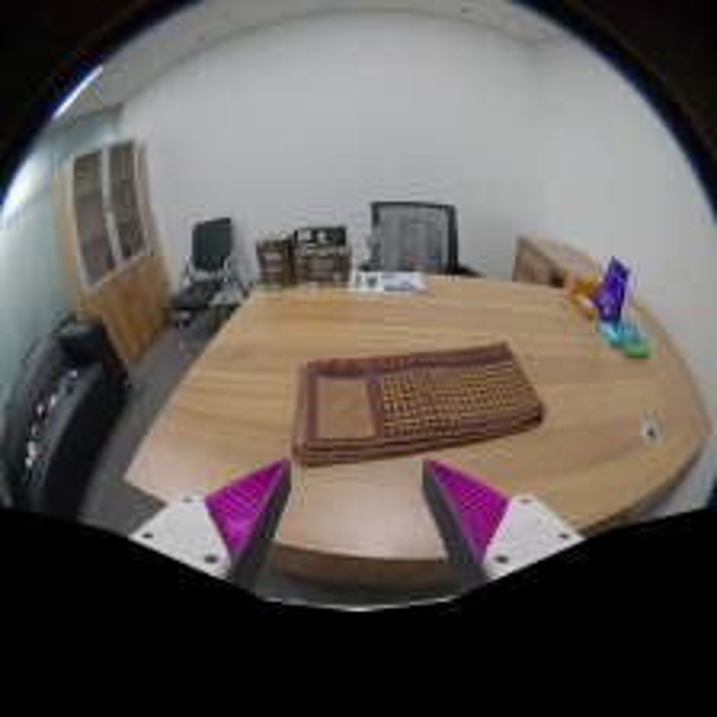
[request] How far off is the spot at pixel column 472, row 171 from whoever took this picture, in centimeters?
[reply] 140.7 centimeters
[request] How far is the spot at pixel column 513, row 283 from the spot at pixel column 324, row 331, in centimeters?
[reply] 60.3 centimeters
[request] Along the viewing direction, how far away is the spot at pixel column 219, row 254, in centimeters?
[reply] 174.3 centimeters
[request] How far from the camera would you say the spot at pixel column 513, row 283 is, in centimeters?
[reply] 75.1 centimeters
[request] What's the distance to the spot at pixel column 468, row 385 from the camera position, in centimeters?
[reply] 40.9 centimeters
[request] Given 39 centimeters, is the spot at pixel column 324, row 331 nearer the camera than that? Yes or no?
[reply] no
